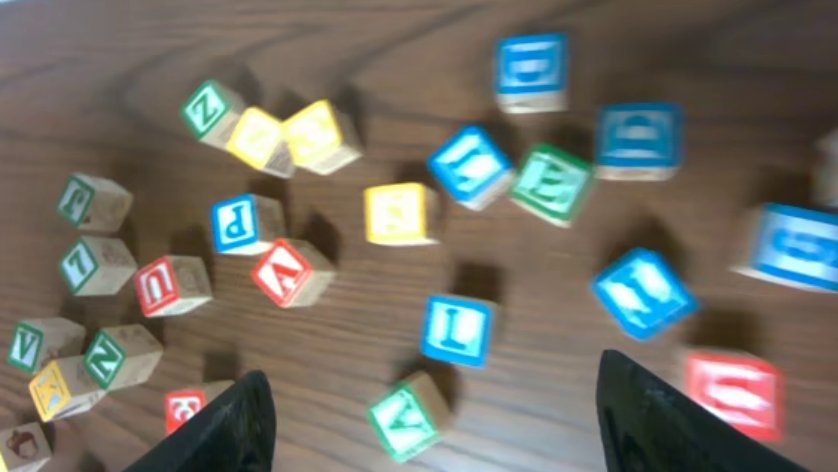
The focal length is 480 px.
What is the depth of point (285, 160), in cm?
29.9
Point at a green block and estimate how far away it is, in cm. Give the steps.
Pixel: (555, 176)
Opposite edges: (521, 168), (584, 200)
Size in pixels = sqrt((584 - 521)^2 + (200 - 168)^2) = 71 px
Actual size ≈ 3.3 cm
Depth = focal length * actual size / size in pixels = 480 * 3.3 / 71 = 22.3 cm
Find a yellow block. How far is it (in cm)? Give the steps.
Pixel: (255, 140)
Opposite edges: (242, 160), (270, 115)
Size in pixels = sqrt((270 - 242)^2 + (160 - 115)^2) = 53 px
Actual size ≈ 3.2 cm
Depth = focal length * actual size / size in pixels = 480 * 3.2 / 53 = 29.0 cm
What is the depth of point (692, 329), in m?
0.232
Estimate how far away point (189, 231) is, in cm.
33.5
